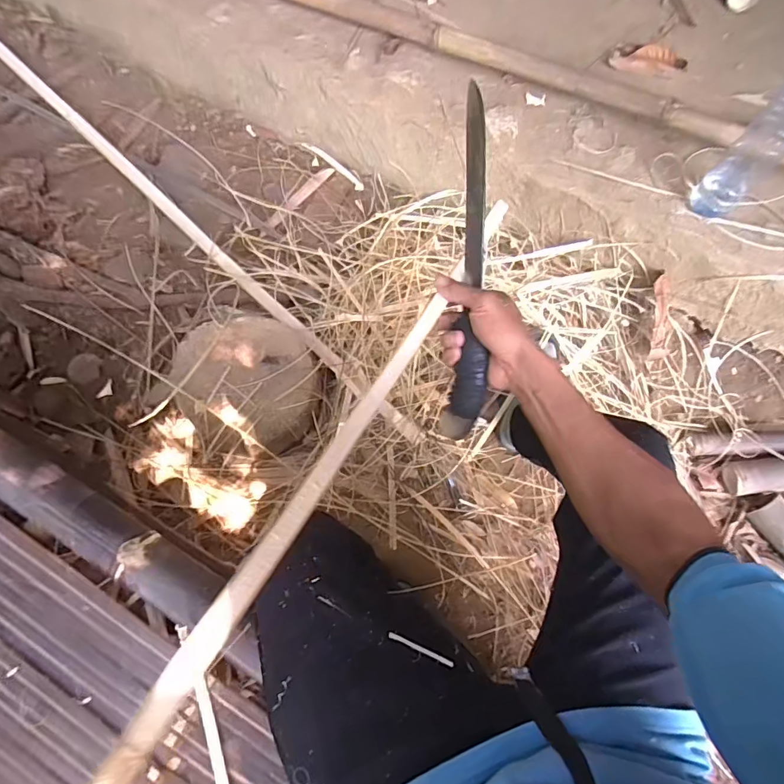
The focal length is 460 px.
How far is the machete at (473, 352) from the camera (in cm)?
48.3
